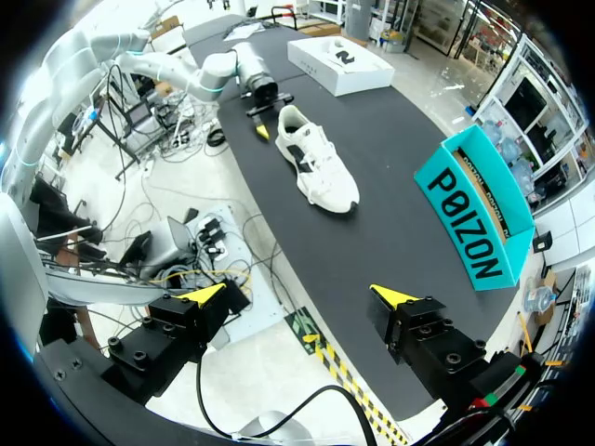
What's the depth to the surface at x=149, y=132? Roughly is fine.
53 inches

Give the depth of the surface at x=147, y=190 relative to the camera. Roughly is fine.
54 inches

Compared with the surface at x=194, y=272, is the surface at x=290, y=222 closer to the camera?
yes

farther from camera: the surface at x=421, y=262 or the surface at x=311, y=82?
the surface at x=311, y=82

For this image, determine the depth of the surface at x=392, y=268. Roughly is fine.
16 inches

Find the real distance, not the image one, between the surface at x=149, y=132 and the surface at x=147, y=190. Roughly is fine.
23 inches

